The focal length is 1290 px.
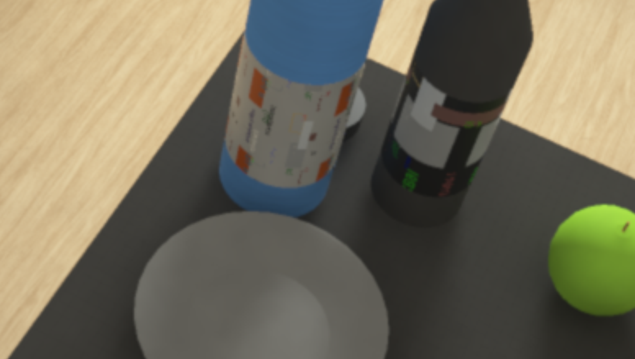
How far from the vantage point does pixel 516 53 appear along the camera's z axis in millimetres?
882

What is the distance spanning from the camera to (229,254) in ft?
3.155

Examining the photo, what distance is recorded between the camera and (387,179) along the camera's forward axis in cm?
100.3

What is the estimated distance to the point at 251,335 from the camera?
928mm

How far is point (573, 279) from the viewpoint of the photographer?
95.6 cm

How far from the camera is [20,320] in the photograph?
192.9cm

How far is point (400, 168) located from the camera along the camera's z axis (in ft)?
3.221

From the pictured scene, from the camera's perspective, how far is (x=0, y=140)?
83.93 inches
